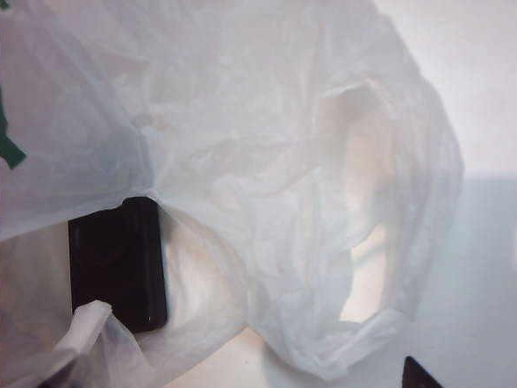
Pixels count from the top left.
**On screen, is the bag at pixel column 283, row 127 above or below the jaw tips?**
above

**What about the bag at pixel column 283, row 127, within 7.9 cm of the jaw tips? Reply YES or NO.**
NO

